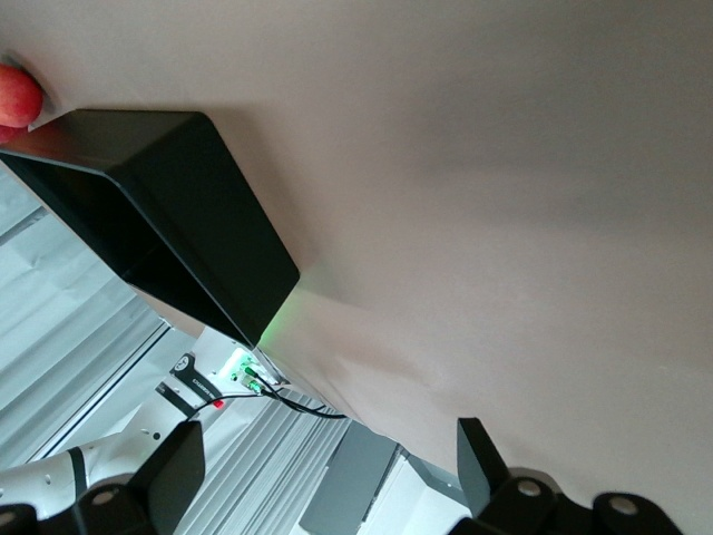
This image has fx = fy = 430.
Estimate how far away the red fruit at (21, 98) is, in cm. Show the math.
Actual size ≈ 6.8 cm
Edges: (21, 70), (21, 127)
Apparent size = 127 - 70 = 57 px
Depth = focal length * actual size / apparent size = 430 * 6.8 / 57 = 51.3 cm
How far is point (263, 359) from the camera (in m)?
0.983
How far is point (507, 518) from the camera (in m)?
0.092
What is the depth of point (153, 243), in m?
0.662
